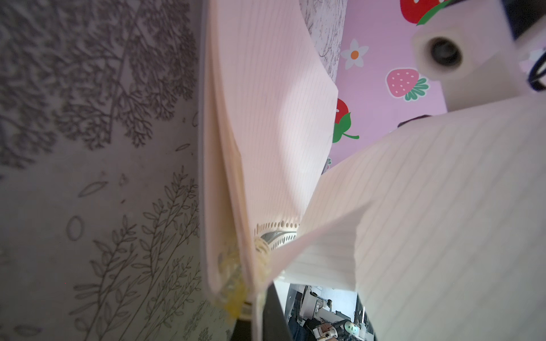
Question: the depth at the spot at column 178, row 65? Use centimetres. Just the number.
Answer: 7.3

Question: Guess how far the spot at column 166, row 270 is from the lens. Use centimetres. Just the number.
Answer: 9.4

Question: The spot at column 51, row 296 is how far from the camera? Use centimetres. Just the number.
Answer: 5.4

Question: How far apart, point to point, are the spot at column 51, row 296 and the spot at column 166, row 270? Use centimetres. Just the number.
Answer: 4.4

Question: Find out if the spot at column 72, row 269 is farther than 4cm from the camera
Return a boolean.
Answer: true

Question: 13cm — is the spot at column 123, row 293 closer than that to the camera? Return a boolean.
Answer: true

